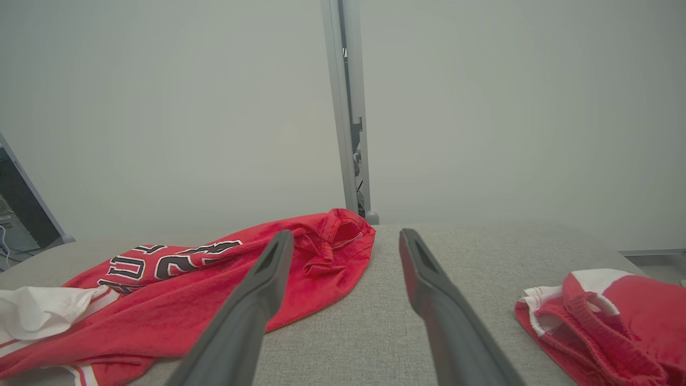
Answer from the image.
In this image, the depth of pixel (112, 229) is roughly 85.0 cm.
From pixel (112, 229) to pixel (421, 124) it is 100.3 cm.
From the viewpoint of this photo, pixel (100, 74) is 62.7 cm away.
The camera's distance to pixel (429, 137) comes out to 64.5 cm.
In the depth comparison of pixel (421, 124) and pixel (65, 372), the closer one is pixel (65, 372).
Looking through the camera, pixel (496, 72) is about 56.2 cm away.
The distance separating pixel (65, 372) and pixel (537, 99) is roughly 88.2 cm.
Straight-line distance, pixel (496, 72) to pixel (429, 137): 18.9 cm.
